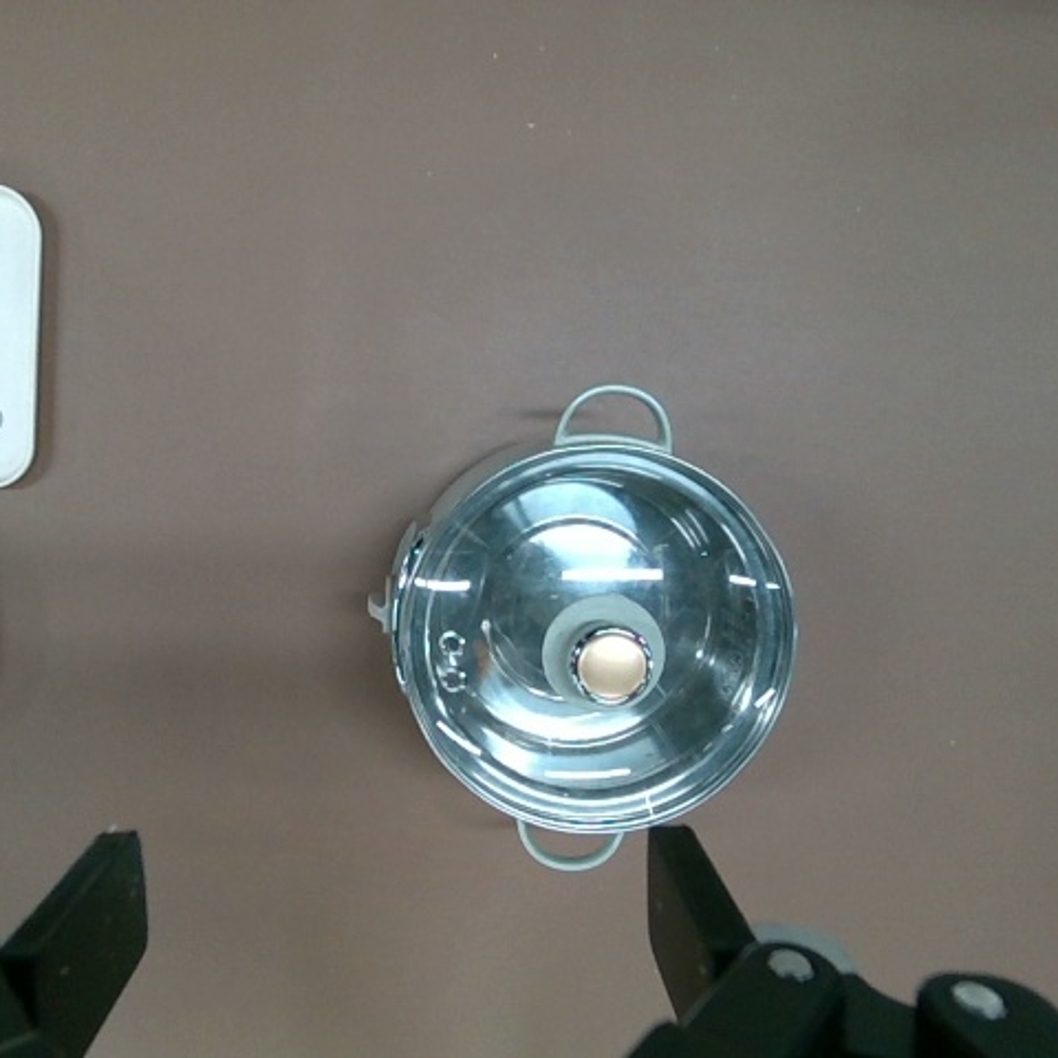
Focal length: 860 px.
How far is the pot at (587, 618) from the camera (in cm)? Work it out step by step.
True size ≈ 23.9 cm
Opposite edges: (428, 742), (755, 521)
Size in pixels = √((755 - 428)² + (742 - 521)²) = 395 px
Depth = focal length · true size / size in pixels = 860 · 23.9 / 395 = 52.0 cm
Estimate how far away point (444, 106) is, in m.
0.611
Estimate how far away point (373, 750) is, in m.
0.658
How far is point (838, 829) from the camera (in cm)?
66.2
